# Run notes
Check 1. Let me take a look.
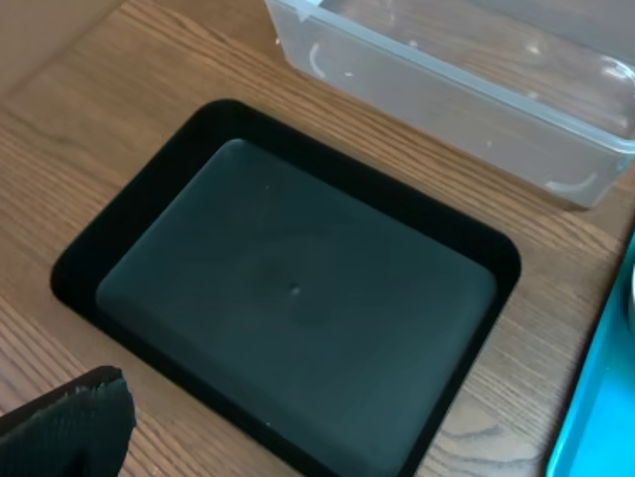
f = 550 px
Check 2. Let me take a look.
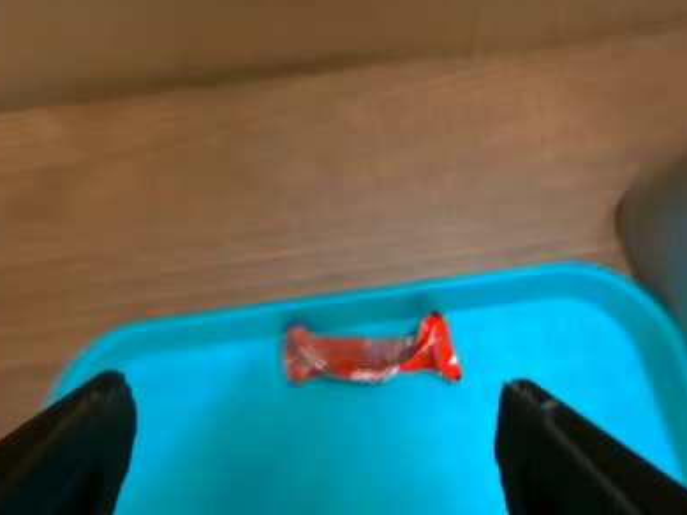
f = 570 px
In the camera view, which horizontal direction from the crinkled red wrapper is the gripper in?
Left.
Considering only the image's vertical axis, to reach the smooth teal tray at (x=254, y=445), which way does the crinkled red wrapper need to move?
Down.
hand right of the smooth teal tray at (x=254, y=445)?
Yes.
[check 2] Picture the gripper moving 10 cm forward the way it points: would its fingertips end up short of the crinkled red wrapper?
Yes.
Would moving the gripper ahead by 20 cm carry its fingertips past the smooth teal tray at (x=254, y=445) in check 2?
Yes.
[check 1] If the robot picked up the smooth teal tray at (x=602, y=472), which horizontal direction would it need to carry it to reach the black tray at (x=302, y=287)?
Left.
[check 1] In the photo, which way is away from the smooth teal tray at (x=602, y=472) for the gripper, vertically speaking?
Up.
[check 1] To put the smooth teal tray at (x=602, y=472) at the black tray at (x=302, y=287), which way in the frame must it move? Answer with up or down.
Up.
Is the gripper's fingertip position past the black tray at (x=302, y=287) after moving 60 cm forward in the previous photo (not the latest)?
Yes.
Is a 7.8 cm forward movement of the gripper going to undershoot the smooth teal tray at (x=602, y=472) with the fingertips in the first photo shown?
Yes.
